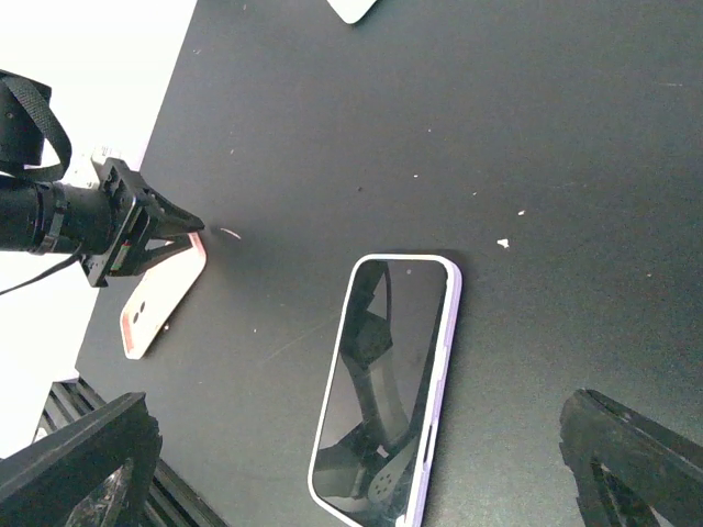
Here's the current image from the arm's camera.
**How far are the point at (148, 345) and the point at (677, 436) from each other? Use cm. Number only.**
47.5

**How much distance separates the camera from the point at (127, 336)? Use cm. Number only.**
49.6

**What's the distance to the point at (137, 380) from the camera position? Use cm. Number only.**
47.0

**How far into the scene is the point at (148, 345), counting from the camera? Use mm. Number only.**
458

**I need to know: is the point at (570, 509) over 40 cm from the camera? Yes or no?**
no

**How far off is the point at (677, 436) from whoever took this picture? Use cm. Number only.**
6.9

